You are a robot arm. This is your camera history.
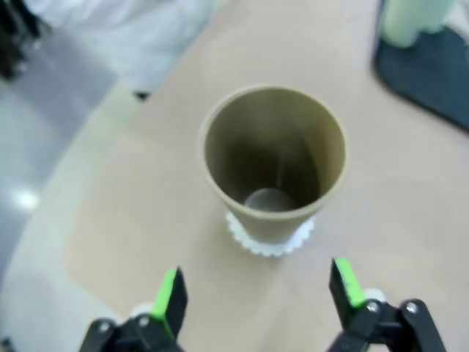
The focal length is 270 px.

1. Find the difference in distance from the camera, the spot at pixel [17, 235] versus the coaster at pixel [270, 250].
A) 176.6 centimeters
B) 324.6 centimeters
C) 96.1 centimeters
C)
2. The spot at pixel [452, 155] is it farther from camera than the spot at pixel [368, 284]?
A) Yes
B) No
A)
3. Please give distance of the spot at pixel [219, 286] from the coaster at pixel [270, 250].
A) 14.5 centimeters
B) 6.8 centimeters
B)
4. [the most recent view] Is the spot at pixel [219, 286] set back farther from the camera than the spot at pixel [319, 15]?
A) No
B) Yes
A)
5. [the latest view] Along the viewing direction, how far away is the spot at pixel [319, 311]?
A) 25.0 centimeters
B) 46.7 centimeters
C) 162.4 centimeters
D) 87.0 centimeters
A)
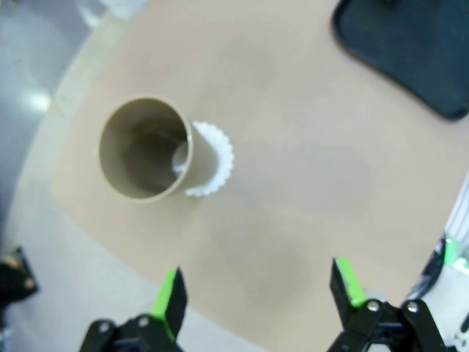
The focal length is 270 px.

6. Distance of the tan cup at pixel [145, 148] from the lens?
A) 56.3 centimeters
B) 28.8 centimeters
B)
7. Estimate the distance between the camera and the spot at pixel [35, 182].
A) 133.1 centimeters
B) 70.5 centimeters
A)
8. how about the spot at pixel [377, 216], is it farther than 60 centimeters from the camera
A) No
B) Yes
A)
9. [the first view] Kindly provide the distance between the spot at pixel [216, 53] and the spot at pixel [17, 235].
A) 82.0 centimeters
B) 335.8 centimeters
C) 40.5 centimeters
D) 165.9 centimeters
D)
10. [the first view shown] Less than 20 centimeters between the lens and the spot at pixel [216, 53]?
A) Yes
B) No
B)
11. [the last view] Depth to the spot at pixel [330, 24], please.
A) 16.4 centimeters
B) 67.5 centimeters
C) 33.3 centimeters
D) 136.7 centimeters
C)
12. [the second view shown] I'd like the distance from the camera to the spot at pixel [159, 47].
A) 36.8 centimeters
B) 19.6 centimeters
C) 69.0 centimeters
A)
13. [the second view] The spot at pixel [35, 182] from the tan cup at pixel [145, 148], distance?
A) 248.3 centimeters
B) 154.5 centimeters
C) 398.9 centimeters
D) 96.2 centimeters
B)
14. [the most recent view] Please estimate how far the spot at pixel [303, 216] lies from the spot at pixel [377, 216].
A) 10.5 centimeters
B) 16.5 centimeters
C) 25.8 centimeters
A)
